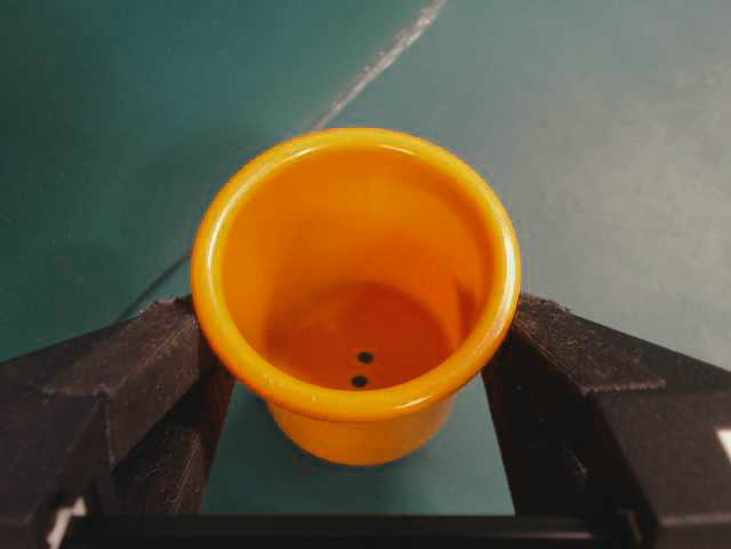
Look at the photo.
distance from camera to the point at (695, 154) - 201 millimeters
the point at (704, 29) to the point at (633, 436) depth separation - 147 millimeters
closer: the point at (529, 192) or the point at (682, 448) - The point at (682, 448)
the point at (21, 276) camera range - 191 millimeters
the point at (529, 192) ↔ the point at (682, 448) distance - 128 millimeters
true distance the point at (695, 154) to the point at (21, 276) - 186 millimeters
